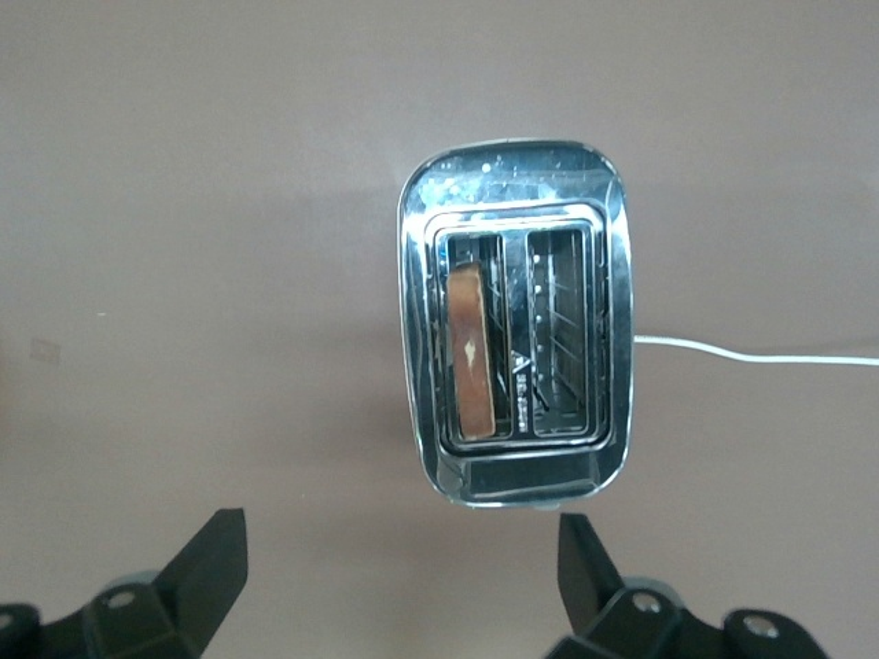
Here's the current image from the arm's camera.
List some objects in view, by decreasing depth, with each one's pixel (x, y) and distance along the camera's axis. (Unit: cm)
- silver metal toaster: [515, 287]; 35.2 cm
- brown bread slice: [466, 304]; 31.8 cm

